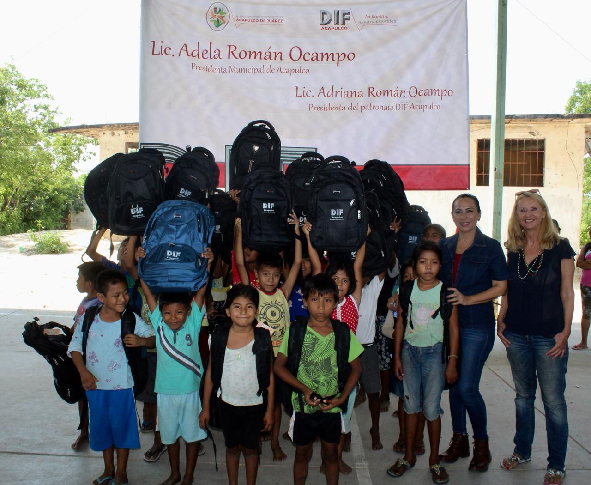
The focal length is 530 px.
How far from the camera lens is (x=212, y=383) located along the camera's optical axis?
11.1 ft

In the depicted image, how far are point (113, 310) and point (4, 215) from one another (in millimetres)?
25892

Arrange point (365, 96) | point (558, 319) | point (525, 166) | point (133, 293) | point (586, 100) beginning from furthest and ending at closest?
point (586, 100)
point (525, 166)
point (365, 96)
point (133, 293)
point (558, 319)

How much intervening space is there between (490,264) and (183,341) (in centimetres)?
222

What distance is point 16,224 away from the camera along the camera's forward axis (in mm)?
26828

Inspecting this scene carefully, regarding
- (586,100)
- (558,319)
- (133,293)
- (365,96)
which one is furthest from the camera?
(586,100)

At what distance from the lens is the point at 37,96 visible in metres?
23.6

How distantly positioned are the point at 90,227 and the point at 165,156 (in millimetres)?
26840

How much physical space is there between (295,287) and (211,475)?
1.60 m

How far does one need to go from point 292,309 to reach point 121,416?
1576 millimetres

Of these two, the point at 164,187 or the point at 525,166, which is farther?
the point at 525,166

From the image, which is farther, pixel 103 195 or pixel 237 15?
pixel 237 15

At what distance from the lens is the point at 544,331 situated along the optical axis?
143 inches

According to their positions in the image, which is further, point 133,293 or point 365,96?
point 365,96

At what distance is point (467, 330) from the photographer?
3789 millimetres

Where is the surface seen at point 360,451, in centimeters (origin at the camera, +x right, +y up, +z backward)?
(51, -165, -420)

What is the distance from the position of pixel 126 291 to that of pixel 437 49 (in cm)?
499

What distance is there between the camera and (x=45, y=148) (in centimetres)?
2502

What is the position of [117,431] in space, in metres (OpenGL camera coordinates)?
(-1.17, -1.25, -3.50)

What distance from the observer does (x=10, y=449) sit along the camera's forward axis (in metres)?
4.09

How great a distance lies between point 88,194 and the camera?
13.9 ft

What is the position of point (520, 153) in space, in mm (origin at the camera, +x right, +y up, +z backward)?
(6262, 2478, -14812)

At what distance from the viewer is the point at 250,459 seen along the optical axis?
3332 millimetres
